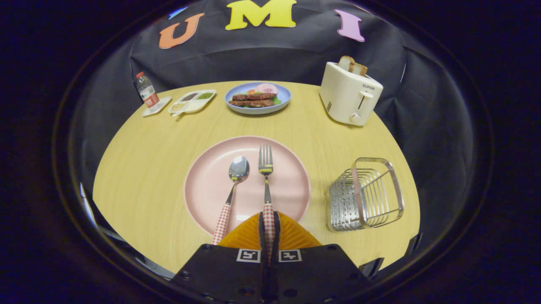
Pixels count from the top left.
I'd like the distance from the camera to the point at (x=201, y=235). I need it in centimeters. 14.9 cm from the camera.
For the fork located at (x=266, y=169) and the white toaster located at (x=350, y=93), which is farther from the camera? The farther one is the white toaster.
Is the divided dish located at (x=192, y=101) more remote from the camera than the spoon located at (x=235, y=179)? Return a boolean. True
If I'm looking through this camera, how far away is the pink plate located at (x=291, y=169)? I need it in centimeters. The camera is 22.9 cm from the pink plate located at (x=291, y=169).
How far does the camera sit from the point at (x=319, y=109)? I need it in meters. About 0.392 m from the camera.
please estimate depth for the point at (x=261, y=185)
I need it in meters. The camera is 0.214 m from the point at (x=261, y=185).
